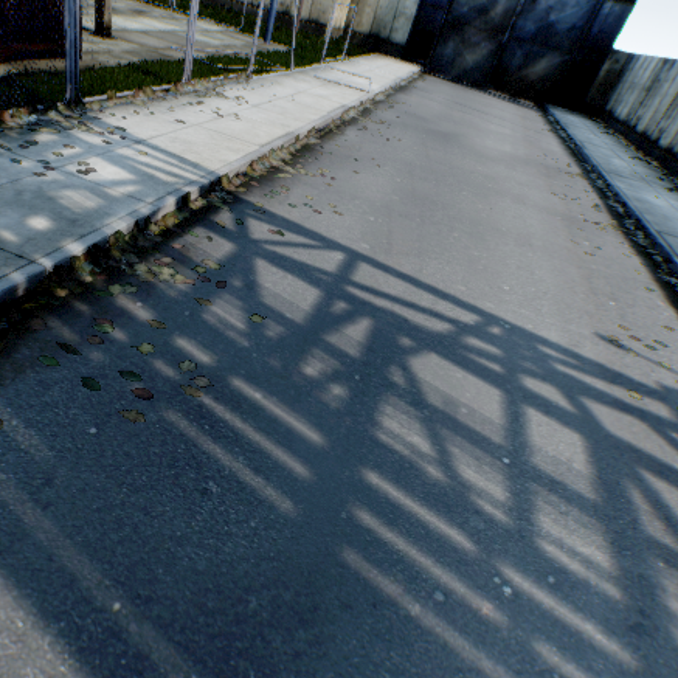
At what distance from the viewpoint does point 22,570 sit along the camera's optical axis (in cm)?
240

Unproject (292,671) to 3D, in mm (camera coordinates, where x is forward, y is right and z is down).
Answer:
(2474, -244, 1660)

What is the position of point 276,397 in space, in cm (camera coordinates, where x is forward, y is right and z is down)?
(403, -52, 48)

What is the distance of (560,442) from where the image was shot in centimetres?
469

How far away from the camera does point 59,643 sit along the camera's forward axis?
7.26 ft

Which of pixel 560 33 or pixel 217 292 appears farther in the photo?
pixel 560 33

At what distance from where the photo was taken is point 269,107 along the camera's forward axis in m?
11.7

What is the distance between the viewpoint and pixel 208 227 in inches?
243

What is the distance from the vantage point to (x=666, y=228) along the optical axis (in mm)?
11936

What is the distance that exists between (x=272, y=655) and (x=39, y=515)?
1.49 m

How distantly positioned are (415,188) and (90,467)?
8.59 meters

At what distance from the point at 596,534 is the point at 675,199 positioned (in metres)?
14.8

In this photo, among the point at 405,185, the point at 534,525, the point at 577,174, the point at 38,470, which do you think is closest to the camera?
the point at 38,470

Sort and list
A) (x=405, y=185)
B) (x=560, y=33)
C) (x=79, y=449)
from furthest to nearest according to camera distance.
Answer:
(x=560, y=33)
(x=405, y=185)
(x=79, y=449)

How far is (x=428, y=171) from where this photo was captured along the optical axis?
37.6 ft

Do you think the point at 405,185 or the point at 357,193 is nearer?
the point at 357,193

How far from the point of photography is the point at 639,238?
11.4 meters

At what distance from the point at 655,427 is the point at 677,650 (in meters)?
2.53

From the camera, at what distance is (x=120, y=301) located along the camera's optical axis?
174 inches

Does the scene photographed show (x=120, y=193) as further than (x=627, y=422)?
Yes

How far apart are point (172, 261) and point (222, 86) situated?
8.66 meters

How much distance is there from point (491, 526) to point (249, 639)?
6.25ft

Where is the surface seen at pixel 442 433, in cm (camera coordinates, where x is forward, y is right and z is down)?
(430, 84, 79)
